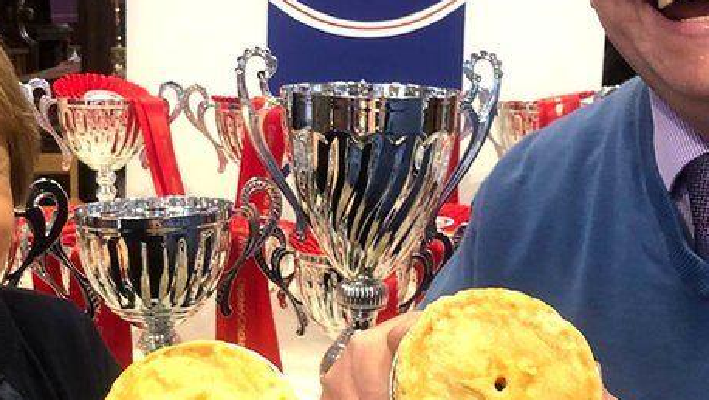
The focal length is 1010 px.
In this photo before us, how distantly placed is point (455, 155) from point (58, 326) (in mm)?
727

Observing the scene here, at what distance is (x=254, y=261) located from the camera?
75.5 inches

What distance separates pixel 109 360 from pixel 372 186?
0.47 meters

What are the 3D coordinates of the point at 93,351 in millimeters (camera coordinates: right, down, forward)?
(-386, 223, 1484)

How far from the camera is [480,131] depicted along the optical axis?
1670mm

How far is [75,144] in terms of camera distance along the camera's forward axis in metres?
2.30

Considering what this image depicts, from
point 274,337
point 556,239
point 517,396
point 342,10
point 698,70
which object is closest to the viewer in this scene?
point 517,396

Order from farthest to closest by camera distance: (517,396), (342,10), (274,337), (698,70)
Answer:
(342,10), (274,337), (698,70), (517,396)

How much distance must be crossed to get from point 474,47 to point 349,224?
1386 mm

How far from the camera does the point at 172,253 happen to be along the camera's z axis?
1464 mm

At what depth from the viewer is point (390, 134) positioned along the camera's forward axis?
1.44 meters

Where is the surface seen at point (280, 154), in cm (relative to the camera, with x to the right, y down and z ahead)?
(-16, -10, 214)

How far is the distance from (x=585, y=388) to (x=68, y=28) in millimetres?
9570

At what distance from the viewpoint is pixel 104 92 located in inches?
89.9

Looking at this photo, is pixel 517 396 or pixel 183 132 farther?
pixel 183 132

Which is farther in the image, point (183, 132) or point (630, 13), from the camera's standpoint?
point (183, 132)

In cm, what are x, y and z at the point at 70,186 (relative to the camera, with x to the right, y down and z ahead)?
(-116, -5, 409)

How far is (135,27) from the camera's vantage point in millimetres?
2767

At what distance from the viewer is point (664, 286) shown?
1.19 m

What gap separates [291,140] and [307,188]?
0.25ft

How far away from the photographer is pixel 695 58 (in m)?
1.10

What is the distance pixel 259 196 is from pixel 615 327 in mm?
1081

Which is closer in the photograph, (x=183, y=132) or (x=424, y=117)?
(x=424, y=117)
